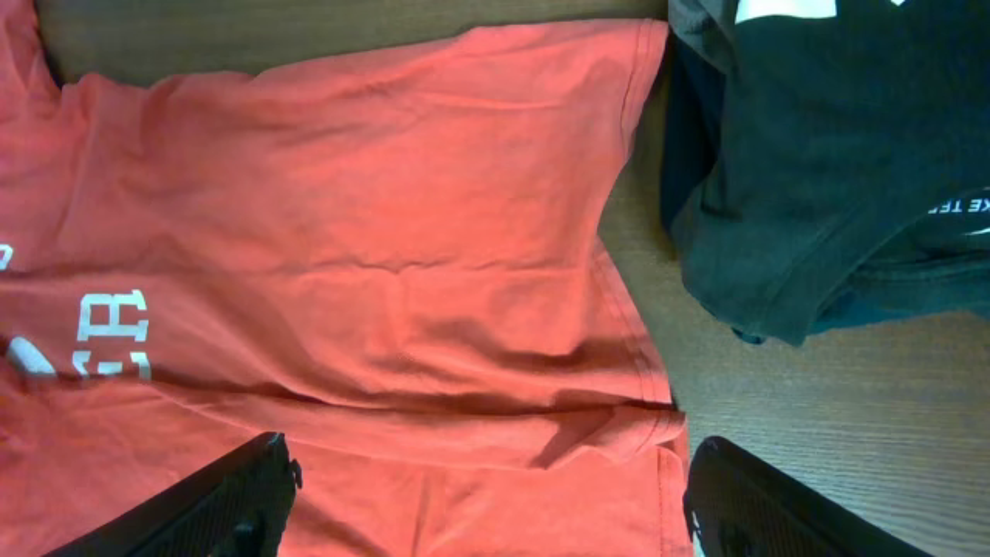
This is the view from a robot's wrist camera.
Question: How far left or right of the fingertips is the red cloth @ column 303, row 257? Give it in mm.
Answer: left: 125

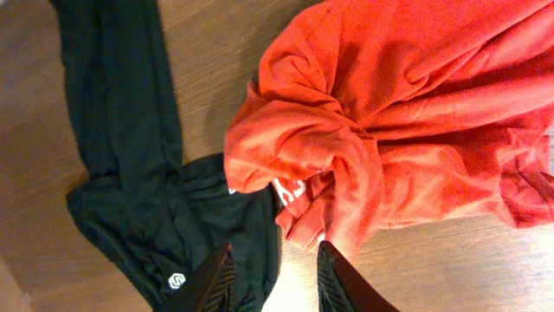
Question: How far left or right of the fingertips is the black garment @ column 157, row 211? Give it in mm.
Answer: left: 161

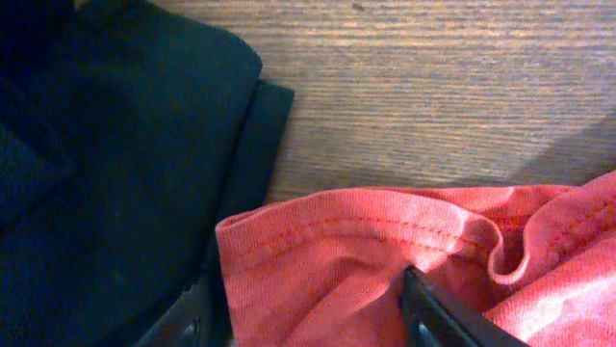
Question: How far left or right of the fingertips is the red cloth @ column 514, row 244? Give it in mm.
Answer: right: 66

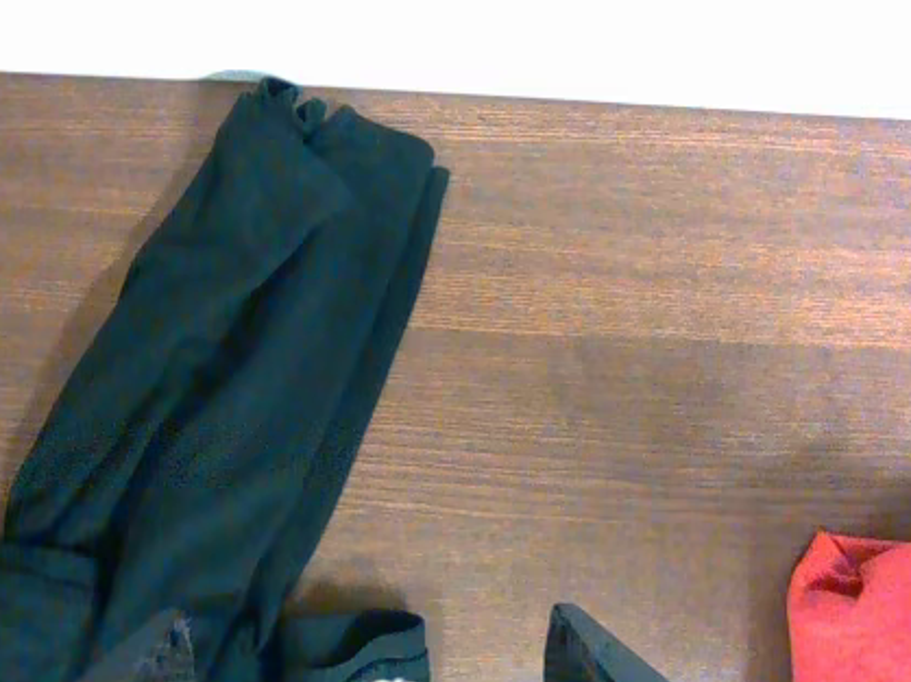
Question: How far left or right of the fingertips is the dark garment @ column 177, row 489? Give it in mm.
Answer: left: 100

